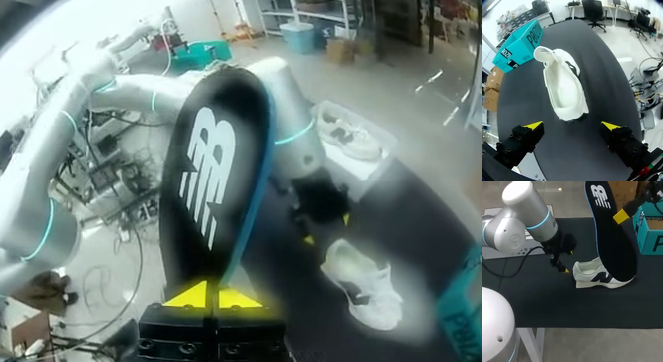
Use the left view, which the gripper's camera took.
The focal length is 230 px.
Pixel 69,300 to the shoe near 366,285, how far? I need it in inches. 88.4
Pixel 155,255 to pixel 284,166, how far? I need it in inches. 60.4
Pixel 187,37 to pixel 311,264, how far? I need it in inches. 179.2
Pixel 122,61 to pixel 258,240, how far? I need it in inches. 165.4
